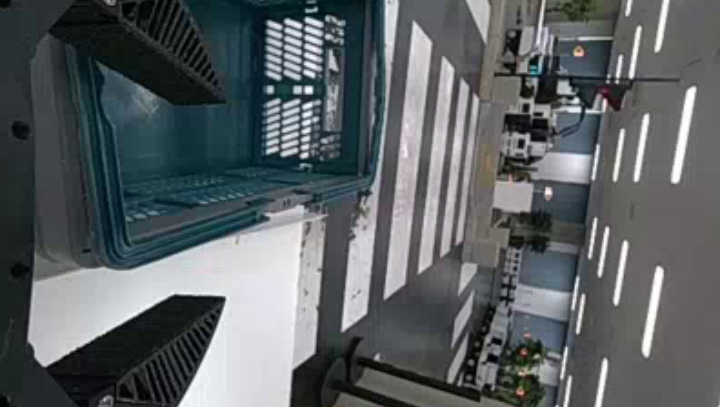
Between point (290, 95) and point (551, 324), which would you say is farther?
point (551, 324)

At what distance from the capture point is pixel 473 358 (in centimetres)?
911.0

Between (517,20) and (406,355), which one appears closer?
(406,355)

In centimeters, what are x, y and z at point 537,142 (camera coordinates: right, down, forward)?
(412.7, -142.1, 909.5)

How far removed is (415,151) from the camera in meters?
3.509

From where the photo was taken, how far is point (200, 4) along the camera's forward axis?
0.394m

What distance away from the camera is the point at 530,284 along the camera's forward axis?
14509 mm

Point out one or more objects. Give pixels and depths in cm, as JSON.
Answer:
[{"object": "crate", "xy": [182, 224], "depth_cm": 21.3}]

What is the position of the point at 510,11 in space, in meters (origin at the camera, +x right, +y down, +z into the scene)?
(2.623, -3.359, 6.791)

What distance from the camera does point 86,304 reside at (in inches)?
12.73

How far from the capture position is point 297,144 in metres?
0.464

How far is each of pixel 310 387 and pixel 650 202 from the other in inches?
251.39

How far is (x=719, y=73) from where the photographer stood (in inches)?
169.93

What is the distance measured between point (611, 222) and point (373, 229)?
8393mm

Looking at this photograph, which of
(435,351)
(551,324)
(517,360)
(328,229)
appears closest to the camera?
(328,229)

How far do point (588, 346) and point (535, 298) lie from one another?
5.238 meters

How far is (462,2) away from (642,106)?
5505mm

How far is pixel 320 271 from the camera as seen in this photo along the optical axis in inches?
88.27
